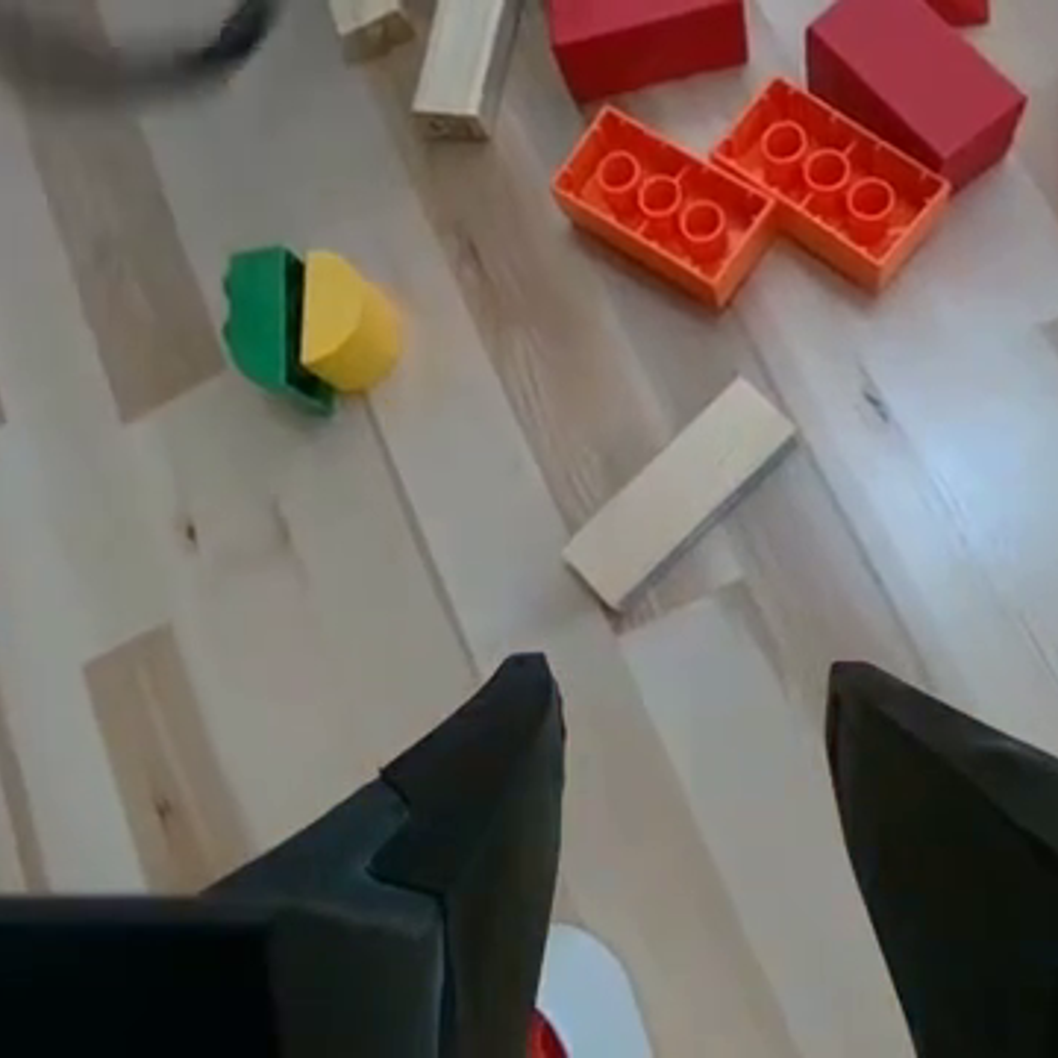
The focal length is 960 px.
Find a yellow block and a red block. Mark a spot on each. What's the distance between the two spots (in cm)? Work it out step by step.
Yellow block: pixel (351, 321), depth ≈ 30.0 cm
Red block: pixel (639, 54), depth ≈ 30.6 cm
Offset in the image plane ≈ 12.6 cm
Depth offset = 30.6 − 30.0 = 0.6 cm
Straight-line distance = √(offset in the image plane² + depth offset²) = √(12.6² + 0.6²) = 12.6 cm
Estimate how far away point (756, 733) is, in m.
0.28
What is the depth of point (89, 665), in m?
0.33
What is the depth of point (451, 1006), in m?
0.06
